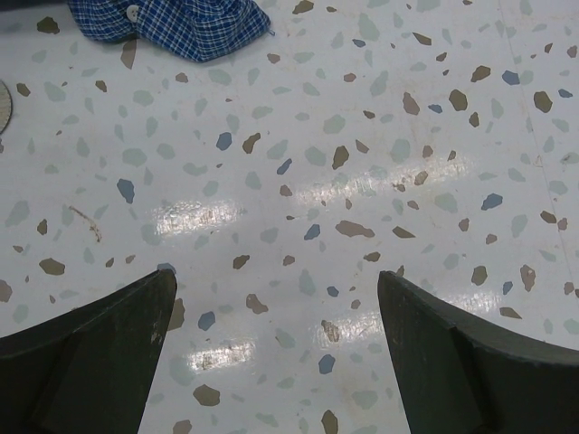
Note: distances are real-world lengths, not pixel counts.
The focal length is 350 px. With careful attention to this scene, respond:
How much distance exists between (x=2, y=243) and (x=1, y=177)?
54 mm

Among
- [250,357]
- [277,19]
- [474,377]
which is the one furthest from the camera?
[277,19]

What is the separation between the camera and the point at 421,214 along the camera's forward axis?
0.285 m

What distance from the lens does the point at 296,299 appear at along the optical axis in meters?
0.279

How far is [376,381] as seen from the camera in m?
0.274

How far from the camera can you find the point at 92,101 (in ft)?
0.956

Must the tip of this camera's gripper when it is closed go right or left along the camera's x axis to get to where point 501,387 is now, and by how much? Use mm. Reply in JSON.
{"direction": "right", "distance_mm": 45}

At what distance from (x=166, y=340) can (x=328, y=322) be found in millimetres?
129

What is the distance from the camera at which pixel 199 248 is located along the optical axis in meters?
0.282

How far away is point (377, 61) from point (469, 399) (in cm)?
28.1

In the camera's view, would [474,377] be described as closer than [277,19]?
Yes

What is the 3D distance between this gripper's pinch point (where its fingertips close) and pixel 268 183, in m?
0.149

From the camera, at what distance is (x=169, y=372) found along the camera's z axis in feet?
0.900

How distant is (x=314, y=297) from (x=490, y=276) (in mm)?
143

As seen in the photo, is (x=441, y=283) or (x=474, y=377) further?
(x=441, y=283)

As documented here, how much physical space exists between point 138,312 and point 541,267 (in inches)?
11.86

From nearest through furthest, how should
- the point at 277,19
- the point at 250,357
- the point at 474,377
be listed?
the point at 474,377 < the point at 250,357 < the point at 277,19

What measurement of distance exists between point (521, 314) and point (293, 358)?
18.5 centimetres

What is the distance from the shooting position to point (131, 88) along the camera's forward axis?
0.292 meters

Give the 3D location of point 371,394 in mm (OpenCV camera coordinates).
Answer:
(59, 136, 273)

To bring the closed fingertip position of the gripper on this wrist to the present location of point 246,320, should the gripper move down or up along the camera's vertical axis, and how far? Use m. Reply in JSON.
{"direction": "down", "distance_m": 0.055}

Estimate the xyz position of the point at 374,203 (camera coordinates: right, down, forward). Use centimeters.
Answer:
(6.4, -1.3, 28.5)

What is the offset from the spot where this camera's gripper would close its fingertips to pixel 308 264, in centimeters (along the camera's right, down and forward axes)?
(1.9, 1.1, 13.3)

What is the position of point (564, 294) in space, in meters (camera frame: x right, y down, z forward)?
(0.216, 0.060, 0.280)

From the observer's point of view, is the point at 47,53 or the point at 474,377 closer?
the point at 474,377

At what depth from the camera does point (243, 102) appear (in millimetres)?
292

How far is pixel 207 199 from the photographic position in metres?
0.285
